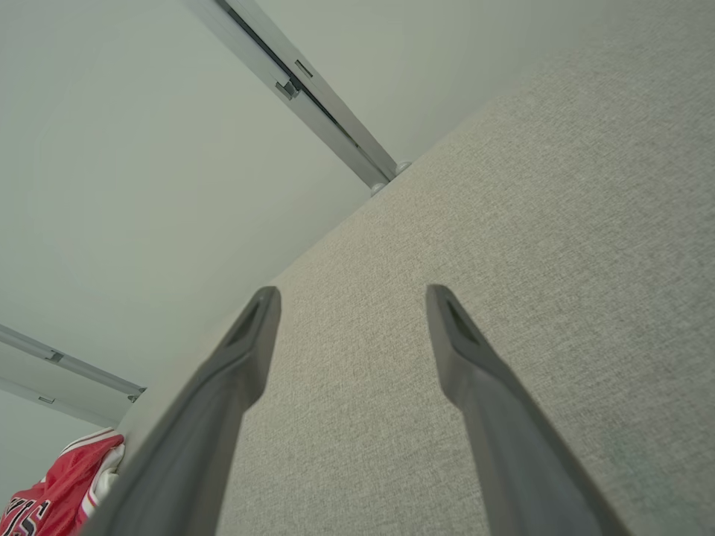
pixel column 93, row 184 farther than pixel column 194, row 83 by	9.1 cm.
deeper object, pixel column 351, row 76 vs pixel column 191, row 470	Pixel column 351, row 76.
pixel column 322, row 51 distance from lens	57.1 cm.
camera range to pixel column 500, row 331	20.1 cm.
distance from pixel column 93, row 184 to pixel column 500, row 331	77.8 cm.
